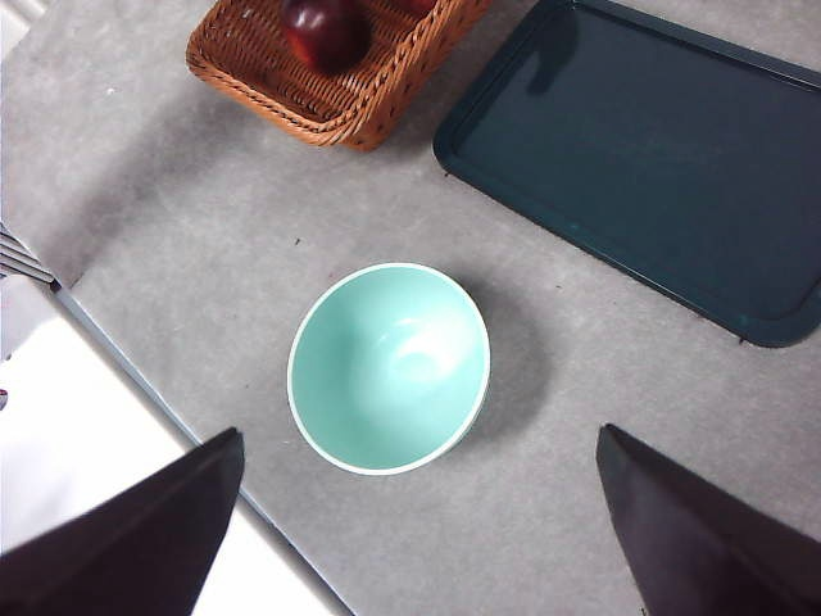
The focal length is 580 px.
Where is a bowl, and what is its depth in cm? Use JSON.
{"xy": [389, 365], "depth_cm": 37.4}
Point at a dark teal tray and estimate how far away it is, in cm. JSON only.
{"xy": [657, 141], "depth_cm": 36.5}
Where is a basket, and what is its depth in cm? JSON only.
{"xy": [237, 51], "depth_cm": 47.8}
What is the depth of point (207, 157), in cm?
49.6
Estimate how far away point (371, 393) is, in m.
0.37
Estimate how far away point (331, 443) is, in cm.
31.4
